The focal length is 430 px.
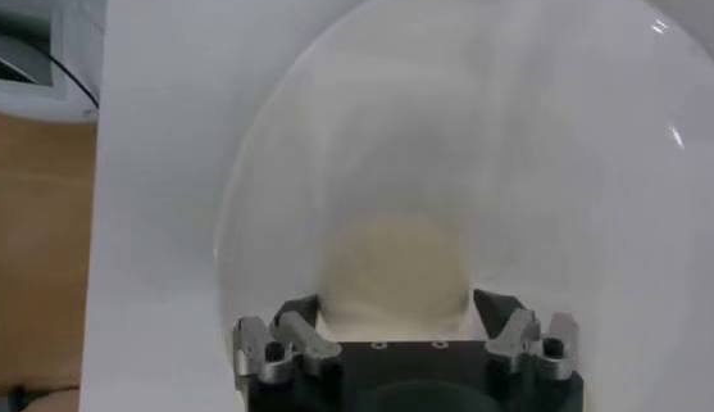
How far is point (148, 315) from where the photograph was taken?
23.5cm

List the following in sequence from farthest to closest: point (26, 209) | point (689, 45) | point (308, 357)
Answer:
point (26, 209) → point (689, 45) → point (308, 357)

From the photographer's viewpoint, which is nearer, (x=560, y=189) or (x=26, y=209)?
(x=560, y=189)

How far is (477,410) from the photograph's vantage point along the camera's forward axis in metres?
0.124

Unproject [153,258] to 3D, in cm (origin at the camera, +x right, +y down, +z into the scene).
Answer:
(-10.8, 2.8, 23.3)

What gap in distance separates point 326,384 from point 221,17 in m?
0.188

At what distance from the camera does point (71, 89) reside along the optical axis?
2.427ft

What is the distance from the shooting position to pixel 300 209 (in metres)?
0.225

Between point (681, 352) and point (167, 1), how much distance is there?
1.170 feet

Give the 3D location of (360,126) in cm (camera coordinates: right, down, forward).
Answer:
(0.2, -4.2, 22.4)

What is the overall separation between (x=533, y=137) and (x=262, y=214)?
15.5 centimetres

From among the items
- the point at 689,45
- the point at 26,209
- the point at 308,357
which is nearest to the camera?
the point at 308,357

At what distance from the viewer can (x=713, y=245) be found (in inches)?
9.36

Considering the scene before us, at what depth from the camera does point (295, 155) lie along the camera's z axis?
0.717 ft

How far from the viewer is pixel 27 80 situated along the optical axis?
0.736 m

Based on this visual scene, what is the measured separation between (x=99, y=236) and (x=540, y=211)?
0.242m

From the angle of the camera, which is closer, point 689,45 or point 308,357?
point 308,357

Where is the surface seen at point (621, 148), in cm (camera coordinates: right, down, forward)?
(15.3, -3.3, 23.6)

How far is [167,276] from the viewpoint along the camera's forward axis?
9.21 inches

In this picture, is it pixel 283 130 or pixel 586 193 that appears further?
pixel 586 193

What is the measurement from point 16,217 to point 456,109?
111.7 centimetres

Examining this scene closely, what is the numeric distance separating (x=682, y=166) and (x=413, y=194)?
0.519 ft

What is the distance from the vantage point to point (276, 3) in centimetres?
22.6
